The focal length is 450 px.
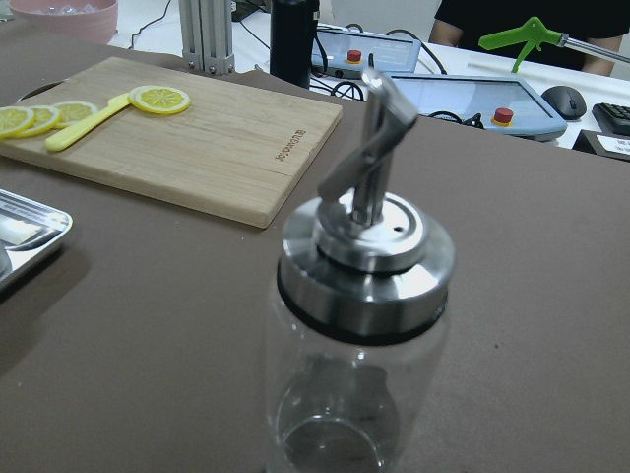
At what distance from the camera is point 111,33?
36.51 inches

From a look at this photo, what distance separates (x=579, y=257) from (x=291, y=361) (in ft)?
1.145

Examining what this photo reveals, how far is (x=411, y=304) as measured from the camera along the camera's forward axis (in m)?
0.118

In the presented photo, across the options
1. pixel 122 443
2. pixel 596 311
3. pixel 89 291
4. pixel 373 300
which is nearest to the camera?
pixel 373 300

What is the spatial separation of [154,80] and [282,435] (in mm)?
521

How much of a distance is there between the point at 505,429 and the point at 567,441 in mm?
36

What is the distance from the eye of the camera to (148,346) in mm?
290

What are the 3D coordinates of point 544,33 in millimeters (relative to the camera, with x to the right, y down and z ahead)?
(494, -434, 981)

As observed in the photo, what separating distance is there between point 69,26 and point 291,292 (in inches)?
36.85

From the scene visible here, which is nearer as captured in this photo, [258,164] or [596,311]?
[596,311]

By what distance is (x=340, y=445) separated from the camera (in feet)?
0.492

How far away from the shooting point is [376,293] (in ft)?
0.382

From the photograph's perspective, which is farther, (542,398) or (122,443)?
(542,398)

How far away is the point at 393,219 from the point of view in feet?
0.423

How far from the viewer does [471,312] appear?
33.5 centimetres

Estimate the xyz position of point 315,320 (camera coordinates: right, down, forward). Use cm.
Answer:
(0.0, 2.3, 12.3)

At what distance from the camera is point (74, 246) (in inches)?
13.94

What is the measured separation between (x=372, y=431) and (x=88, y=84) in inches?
21.75

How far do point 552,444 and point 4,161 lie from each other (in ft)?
1.664

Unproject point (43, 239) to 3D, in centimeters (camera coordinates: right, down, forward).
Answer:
(-19.6, 0.3, 32.7)

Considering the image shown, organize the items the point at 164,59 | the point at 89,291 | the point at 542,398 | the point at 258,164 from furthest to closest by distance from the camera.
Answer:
the point at 164,59
the point at 258,164
the point at 89,291
the point at 542,398

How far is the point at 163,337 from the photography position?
0.297 meters

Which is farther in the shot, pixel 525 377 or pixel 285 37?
pixel 285 37
